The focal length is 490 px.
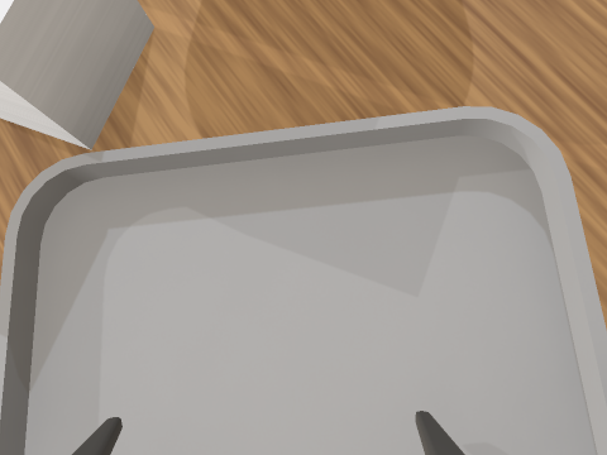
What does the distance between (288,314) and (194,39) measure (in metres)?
0.103

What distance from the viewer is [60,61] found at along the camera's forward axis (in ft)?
0.459

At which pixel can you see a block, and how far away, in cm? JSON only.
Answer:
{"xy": [20, 23], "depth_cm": 12.4}

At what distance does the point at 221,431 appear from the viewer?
133 mm

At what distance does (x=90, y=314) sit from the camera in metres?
0.146

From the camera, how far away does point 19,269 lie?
14.4 cm

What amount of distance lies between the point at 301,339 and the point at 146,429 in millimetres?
50

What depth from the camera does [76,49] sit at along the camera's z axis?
144 mm

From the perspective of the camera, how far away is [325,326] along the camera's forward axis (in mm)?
137

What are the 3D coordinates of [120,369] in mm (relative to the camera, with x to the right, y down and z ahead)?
(-53, 41, 141)

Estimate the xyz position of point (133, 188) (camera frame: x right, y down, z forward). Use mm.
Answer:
(-55, -12, 156)

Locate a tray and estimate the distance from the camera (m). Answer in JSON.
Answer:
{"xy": [310, 333], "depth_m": 0.137}

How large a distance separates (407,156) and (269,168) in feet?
0.139

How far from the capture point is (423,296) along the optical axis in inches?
5.33

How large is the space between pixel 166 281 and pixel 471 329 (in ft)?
0.291

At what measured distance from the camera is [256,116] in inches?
6.31
